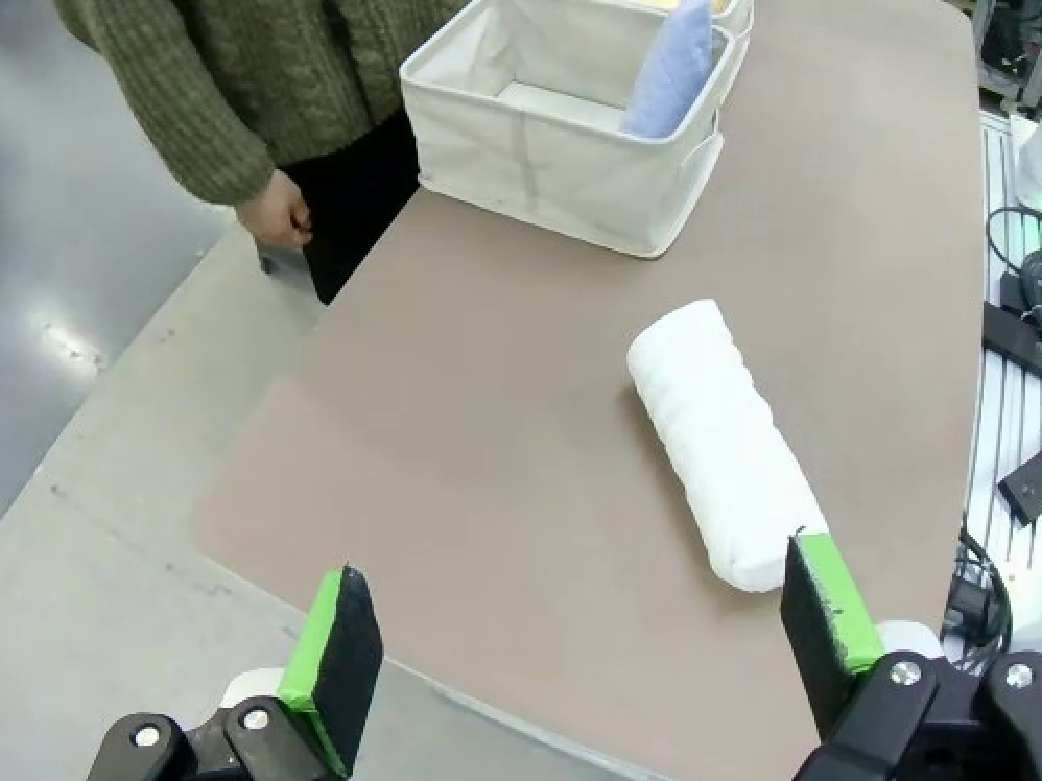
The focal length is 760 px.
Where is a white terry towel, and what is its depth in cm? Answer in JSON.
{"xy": [748, 493], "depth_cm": 49.1}
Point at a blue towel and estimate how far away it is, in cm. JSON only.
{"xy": [679, 59], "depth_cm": 65.8}
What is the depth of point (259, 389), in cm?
171.8
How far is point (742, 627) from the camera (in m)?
0.507
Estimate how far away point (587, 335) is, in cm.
66.5
